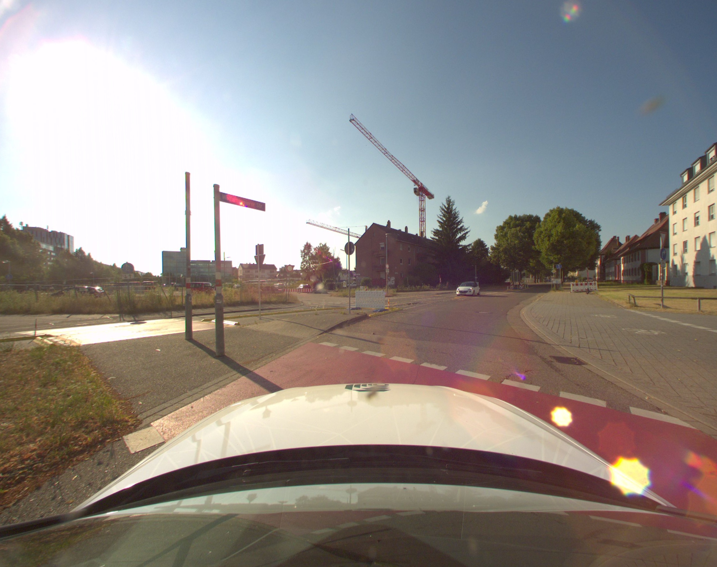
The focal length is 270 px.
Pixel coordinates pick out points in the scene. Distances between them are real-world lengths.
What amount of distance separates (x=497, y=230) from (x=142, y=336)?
257 ft

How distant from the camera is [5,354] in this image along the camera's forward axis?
529 cm

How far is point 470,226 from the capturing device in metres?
53.9

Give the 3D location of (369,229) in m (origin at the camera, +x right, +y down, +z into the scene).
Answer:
(1.17, -10.43, 53.93)

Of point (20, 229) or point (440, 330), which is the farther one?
point (20, 229)

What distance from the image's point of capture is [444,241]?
170 ft

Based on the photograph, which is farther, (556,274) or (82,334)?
(556,274)

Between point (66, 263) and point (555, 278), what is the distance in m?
107

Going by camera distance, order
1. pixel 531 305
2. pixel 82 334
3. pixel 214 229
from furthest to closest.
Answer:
1. pixel 531 305
2. pixel 82 334
3. pixel 214 229

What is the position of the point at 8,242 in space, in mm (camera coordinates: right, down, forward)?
(-51376, -5657, 38787)

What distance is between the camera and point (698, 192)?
29.6m

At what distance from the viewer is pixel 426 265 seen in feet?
171

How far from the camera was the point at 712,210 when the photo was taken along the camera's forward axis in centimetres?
2676

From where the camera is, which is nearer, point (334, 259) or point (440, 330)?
point (440, 330)

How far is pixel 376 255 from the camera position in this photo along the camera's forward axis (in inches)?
2035

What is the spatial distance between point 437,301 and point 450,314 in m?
8.61

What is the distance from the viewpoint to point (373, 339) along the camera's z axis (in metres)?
7.09

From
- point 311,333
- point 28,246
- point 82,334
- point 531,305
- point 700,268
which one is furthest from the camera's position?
point 28,246

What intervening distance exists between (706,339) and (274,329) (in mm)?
11434

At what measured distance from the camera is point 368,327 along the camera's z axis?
878 centimetres

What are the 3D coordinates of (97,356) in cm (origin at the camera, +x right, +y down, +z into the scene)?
(-551, 152, 556)

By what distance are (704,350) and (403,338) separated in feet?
20.6

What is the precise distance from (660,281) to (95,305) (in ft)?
217
